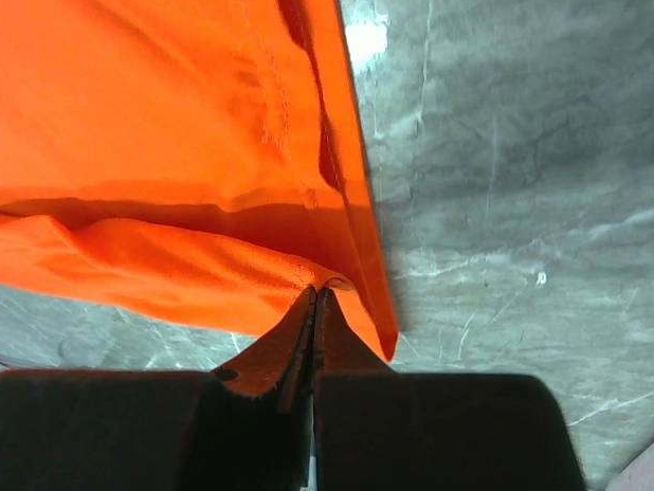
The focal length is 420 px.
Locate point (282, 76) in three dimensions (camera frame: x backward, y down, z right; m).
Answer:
(-0.122, -0.049, -0.013)

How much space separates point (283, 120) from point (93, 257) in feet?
0.51

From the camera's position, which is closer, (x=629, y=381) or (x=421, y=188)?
(x=421, y=188)

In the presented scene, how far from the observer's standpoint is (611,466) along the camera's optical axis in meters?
0.28

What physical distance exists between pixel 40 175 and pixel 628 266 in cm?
26.2

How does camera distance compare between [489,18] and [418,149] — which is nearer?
[489,18]

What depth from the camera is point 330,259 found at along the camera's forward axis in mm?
183

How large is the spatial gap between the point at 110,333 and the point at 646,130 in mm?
433

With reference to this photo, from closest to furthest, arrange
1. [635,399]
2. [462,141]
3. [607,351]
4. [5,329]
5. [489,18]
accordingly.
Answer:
[489,18] < [462,141] < [607,351] < [635,399] < [5,329]

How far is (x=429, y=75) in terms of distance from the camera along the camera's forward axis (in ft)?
0.36

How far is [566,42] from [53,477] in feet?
0.39

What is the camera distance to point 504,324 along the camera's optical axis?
0.19 meters

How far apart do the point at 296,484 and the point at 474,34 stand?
0.11m

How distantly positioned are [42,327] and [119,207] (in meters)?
0.35

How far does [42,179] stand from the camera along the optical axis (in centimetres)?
21.3

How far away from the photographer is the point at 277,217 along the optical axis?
177mm

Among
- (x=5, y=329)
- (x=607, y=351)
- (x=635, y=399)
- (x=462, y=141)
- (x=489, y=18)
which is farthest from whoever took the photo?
(x=5, y=329)

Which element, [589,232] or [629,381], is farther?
[629,381]

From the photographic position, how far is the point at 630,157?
0.11 metres

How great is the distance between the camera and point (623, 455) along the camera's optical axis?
26.3 centimetres

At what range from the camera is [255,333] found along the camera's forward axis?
10.52 inches

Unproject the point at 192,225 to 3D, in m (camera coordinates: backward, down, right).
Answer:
(-0.204, -0.010, -0.066)

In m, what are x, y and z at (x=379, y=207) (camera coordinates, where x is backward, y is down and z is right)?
(-0.156, -0.014, 0.020)
